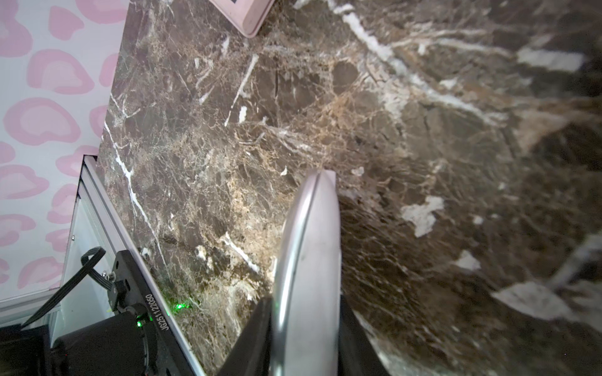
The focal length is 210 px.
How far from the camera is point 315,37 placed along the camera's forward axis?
129 millimetres

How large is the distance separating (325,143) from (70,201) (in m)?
0.500

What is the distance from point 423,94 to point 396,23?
3.8 cm

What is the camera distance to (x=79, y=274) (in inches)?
7.83

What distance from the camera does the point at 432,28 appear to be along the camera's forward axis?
3.83 inches

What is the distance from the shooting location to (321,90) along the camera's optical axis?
4.99 inches

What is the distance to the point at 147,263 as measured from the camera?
0.784ft

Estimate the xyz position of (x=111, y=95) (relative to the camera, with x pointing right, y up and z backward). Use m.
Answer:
(-0.274, 0.127, -0.307)

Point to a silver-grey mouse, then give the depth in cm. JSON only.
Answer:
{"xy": [307, 254], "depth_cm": 7.1}

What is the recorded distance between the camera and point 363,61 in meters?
0.114

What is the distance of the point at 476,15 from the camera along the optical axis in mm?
89

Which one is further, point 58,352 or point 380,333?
point 58,352

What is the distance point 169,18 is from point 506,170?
0.307 m

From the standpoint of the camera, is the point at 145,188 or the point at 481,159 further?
the point at 145,188

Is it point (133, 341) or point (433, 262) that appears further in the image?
point (133, 341)

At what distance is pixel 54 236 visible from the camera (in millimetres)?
390

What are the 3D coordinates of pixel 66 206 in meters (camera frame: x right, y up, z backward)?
(-0.420, -0.031, -0.380)

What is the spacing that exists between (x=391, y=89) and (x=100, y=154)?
0.417 meters
